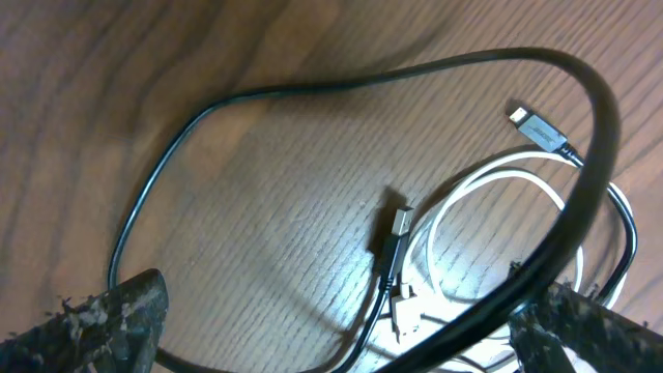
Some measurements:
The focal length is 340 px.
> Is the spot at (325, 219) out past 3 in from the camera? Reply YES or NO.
YES
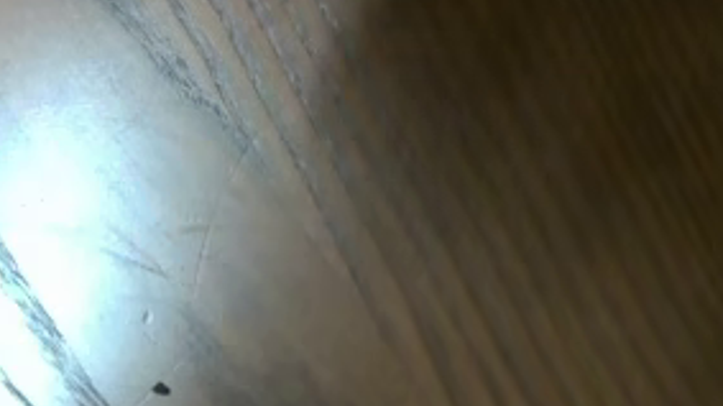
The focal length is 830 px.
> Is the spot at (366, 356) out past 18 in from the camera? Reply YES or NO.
NO
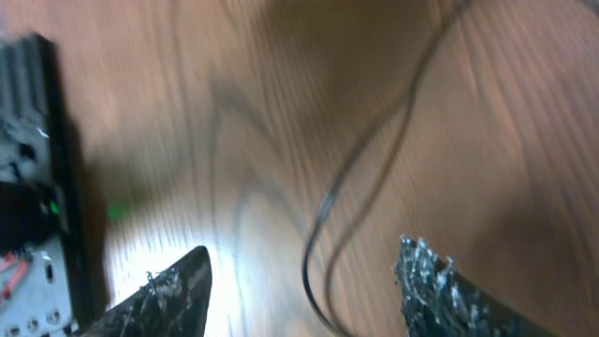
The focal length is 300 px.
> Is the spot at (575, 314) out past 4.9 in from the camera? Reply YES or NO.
YES
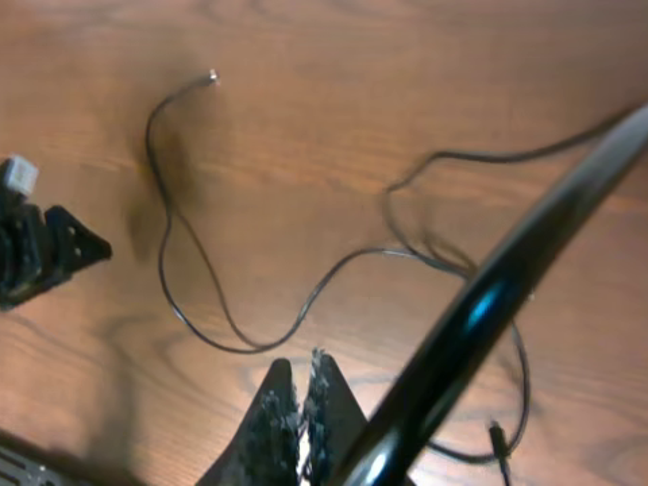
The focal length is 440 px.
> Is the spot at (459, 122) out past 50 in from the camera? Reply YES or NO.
NO
